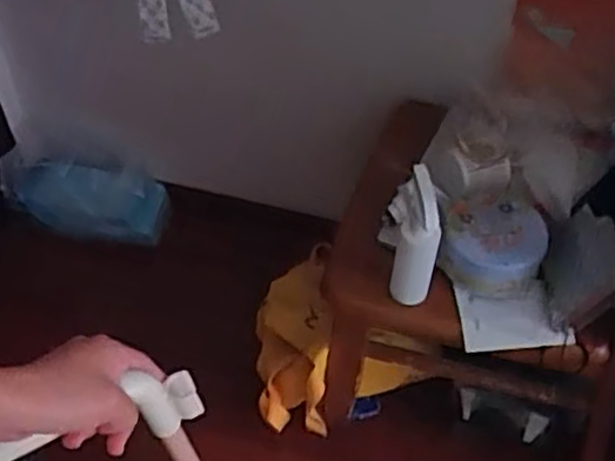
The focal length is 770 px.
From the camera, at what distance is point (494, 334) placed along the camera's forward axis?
1.02m

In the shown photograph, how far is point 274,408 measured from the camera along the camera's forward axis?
4.310 feet

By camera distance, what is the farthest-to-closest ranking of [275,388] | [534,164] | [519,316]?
[275,388] → [534,164] → [519,316]

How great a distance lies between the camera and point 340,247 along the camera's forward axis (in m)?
1.15

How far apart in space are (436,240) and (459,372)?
27.0 cm

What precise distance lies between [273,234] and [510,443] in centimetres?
66.8

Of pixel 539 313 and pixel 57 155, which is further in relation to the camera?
pixel 57 155

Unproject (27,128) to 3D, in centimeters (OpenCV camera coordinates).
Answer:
(-58.5, -21.3, 160.2)

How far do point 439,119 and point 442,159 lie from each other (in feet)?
0.86

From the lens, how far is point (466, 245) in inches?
39.96

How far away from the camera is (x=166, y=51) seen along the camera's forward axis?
127.3cm

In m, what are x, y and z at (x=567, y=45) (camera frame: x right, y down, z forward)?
(0.392, -0.280, 1.171)

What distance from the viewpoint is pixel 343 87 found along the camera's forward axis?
1.27 meters

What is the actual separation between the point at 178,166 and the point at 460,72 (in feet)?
2.05

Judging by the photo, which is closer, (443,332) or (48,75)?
(443,332)

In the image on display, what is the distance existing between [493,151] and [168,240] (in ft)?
2.91

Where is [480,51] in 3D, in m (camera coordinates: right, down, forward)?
(0.289, -0.300, 1.294)

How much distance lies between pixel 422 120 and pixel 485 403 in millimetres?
505

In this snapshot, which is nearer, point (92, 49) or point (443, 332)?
point (443, 332)

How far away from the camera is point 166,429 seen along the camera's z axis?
574 millimetres

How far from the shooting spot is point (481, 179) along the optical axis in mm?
1083

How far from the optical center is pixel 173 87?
1362 millimetres

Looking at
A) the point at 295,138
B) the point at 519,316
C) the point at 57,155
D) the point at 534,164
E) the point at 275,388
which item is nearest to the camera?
the point at 519,316
